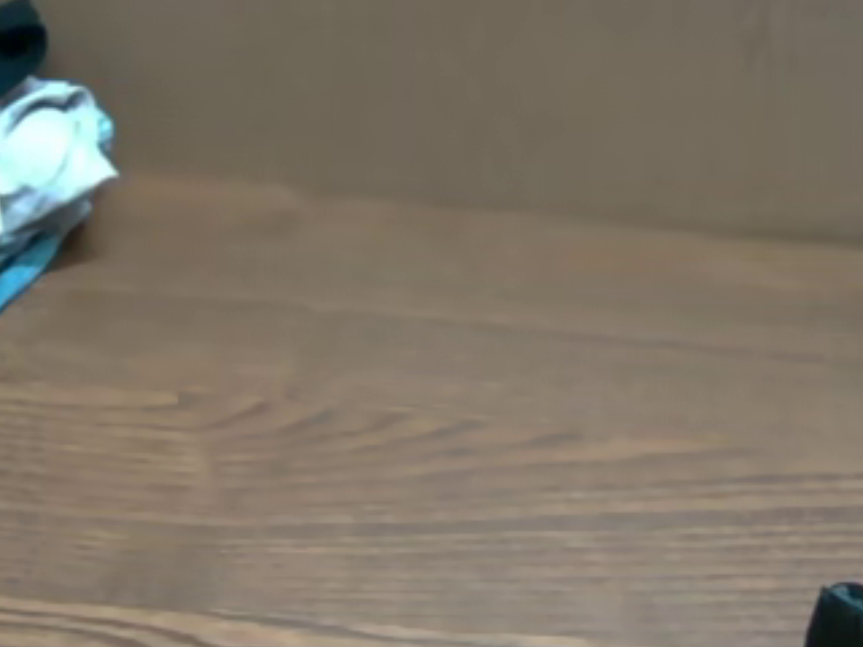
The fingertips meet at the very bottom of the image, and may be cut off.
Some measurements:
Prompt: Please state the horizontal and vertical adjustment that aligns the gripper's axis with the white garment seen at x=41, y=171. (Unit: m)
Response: Left 0.179 m / down 0.061 m.

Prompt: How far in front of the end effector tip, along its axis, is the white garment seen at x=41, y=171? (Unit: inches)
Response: Approximately 14.1 in.

